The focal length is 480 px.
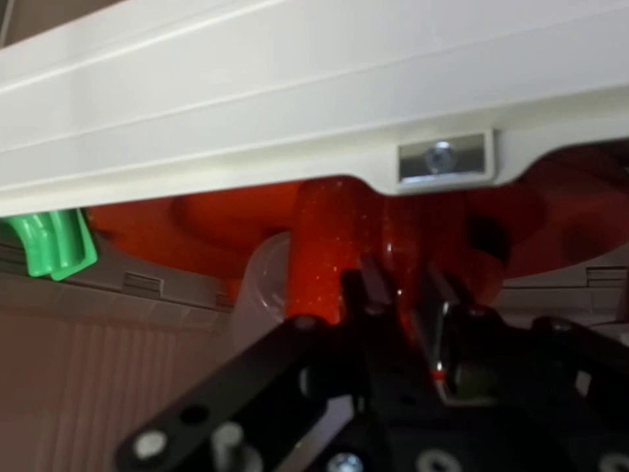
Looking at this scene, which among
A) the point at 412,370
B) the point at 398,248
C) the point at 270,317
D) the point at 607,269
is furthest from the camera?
the point at 607,269

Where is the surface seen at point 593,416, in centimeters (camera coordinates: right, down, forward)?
(4.8, 3.1, 8.4)

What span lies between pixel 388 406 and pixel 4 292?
235mm

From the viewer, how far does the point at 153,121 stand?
5.39 inches

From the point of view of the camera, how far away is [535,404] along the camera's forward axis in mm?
88

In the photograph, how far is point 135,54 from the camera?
5.78 inches

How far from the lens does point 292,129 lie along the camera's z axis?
11.5cm

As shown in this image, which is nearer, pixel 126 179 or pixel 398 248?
pixel 126 179

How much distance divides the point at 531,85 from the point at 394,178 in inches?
1.30

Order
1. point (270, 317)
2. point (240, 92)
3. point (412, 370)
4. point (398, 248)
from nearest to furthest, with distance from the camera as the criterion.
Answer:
point (412, 370)
point (240, 92)
point (398, 248)
point (270, 317)

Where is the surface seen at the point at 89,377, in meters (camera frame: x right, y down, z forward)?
(-0.139, 0.087, 0.295)

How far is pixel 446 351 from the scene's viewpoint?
0.439 ft

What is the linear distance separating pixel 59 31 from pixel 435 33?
13.6 centimetres

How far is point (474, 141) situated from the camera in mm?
101

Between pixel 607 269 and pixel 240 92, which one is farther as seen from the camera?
pixel 607 269

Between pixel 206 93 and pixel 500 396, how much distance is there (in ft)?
0.337

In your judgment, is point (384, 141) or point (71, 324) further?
point (71, 324)

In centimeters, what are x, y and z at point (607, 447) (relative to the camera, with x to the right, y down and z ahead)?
(4.5, 3.3, 7.5)

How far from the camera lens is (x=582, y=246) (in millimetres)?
232

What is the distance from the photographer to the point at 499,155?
10.0 centimetres

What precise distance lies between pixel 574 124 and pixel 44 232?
0.209 m

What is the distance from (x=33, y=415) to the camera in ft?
0.857

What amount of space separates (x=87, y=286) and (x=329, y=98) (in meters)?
0.233
